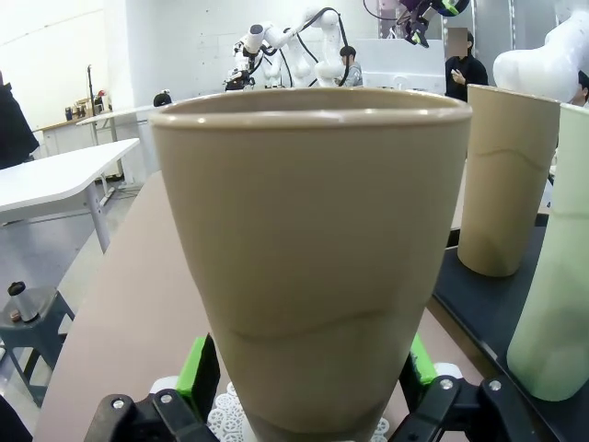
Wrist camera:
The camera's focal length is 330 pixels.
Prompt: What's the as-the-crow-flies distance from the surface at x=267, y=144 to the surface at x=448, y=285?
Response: 250 mm

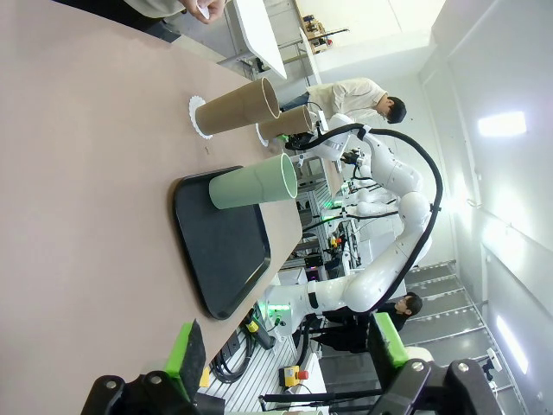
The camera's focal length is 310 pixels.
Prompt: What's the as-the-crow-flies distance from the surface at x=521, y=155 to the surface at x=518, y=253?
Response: 1068 mm

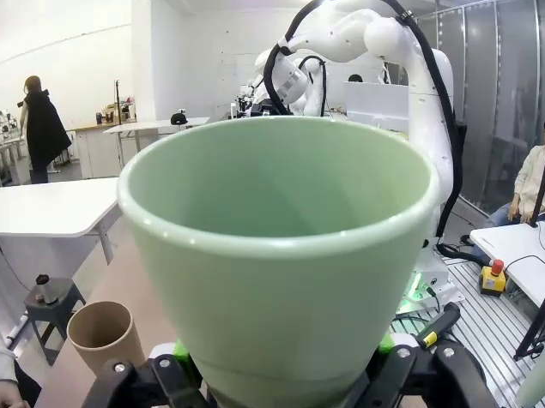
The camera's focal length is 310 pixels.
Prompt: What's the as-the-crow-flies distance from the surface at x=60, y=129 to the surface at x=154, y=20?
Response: 1781 mm

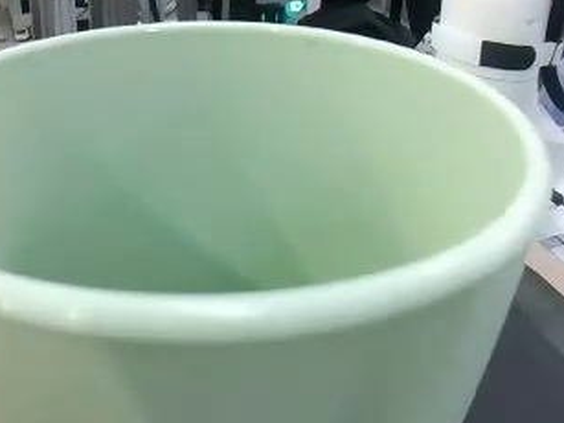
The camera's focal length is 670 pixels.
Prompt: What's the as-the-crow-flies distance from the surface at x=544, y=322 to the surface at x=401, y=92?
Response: 243 mm

